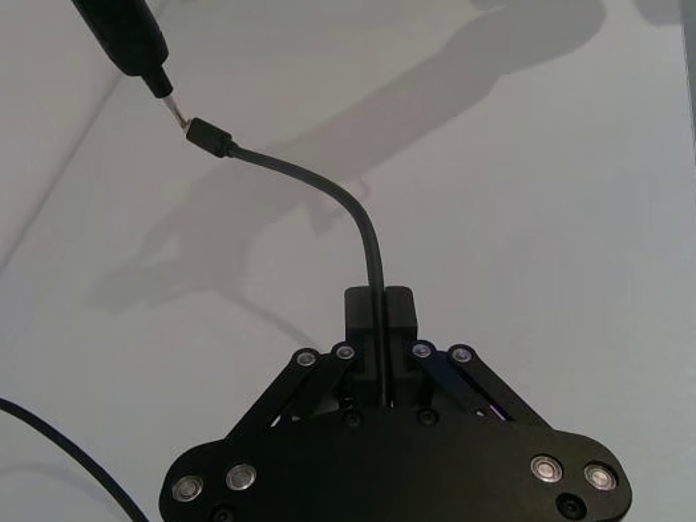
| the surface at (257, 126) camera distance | 444 mm. |
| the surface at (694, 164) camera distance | 271 mm. |
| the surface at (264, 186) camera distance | 389 mm. |
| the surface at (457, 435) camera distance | 121 mm. |
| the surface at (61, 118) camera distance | 543 mm. |
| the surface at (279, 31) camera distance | 532 mm. |
